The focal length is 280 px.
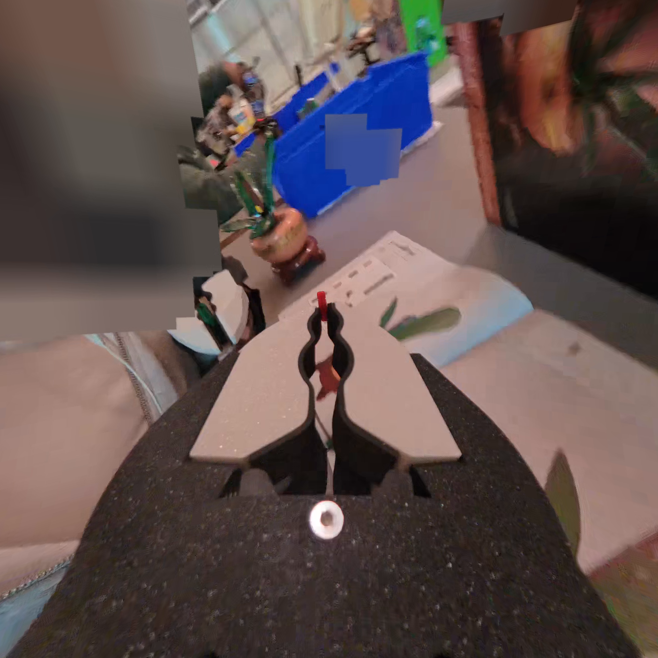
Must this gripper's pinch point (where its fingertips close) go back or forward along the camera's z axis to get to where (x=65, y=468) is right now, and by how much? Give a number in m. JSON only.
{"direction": "forward", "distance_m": 0.049}

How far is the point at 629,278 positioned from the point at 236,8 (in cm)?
680.3

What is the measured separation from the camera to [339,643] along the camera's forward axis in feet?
0.122

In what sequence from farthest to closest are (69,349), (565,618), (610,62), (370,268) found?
(370,268) → (69,349) → (610,62) → (565,618)

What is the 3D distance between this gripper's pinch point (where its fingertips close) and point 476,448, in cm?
9.4

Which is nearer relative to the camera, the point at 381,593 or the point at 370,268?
the point at 381,593

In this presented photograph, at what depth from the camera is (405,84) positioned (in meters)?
0.417

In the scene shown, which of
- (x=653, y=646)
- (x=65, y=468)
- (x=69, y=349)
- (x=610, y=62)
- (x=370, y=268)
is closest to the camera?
(x=653, y=646)

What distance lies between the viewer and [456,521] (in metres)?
0.049

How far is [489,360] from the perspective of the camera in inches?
7.14

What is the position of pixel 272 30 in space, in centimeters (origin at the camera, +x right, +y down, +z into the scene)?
(-96.5, -507.7, 469.8)

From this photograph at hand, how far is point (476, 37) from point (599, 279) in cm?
16.8

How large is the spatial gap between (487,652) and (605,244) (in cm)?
21.4

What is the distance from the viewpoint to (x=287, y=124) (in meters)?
1.302

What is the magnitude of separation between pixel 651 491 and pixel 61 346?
1.259 feet

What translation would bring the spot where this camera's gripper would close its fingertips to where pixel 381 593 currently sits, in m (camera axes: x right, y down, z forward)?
(0.009, 0.050, -0.102)

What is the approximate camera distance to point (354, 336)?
10.2 cm

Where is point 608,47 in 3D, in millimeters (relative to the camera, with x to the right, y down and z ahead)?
(113, -114, 112)

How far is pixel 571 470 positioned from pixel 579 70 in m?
0.184

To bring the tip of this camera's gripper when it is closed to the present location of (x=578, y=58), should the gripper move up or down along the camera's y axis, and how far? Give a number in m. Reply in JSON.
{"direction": "up", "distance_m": 0.111}

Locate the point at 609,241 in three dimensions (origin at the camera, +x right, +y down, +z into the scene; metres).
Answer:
(0.164, -0.051, 0.162)

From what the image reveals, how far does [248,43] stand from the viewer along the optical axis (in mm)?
4664

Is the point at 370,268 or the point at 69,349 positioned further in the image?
the point at 370,268

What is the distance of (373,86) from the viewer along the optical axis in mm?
570

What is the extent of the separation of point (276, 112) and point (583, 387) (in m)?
1.569

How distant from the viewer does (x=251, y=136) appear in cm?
106.1
